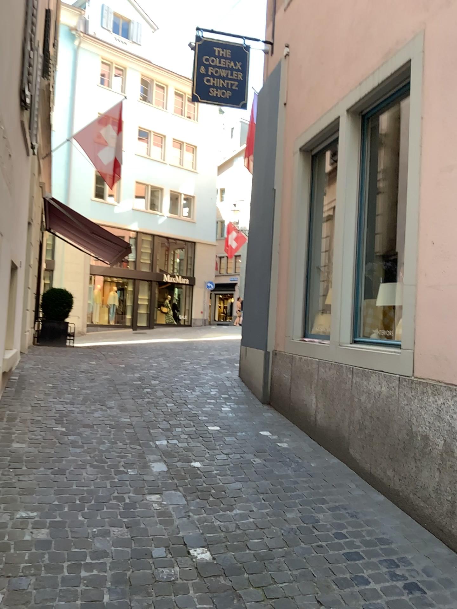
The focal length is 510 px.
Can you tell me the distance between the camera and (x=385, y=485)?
3404 mm

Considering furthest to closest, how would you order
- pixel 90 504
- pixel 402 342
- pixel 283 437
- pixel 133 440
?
pixel 283 437, pixel 133 440, pixel 402 342, pixel 90 504

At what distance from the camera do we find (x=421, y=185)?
3.23m

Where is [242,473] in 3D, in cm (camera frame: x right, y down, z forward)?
(10, 123, 366)

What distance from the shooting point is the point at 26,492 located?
120 inches

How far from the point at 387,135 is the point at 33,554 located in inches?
160

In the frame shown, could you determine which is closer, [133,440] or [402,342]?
[402,342]

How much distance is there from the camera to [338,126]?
4574 millimetres

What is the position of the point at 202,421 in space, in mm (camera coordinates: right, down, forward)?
(-260, 1133, 4867)

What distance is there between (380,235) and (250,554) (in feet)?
9.81

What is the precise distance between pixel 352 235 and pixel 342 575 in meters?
2.72

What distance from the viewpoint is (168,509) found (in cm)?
303

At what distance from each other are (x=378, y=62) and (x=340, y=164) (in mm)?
881

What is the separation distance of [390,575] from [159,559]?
113 cm

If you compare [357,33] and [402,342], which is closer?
[402,342]

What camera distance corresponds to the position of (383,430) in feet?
11.5

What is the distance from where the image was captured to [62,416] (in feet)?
14.9

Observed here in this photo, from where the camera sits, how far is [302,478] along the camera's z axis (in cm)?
362

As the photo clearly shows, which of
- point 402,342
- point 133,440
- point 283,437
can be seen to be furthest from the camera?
point 283,437

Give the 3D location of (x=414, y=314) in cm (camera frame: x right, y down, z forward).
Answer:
(119, 7, 328)

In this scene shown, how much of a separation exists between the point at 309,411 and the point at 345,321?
0.94 metres

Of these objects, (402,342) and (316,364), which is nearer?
(402,342)

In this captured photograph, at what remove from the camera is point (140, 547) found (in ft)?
8.51
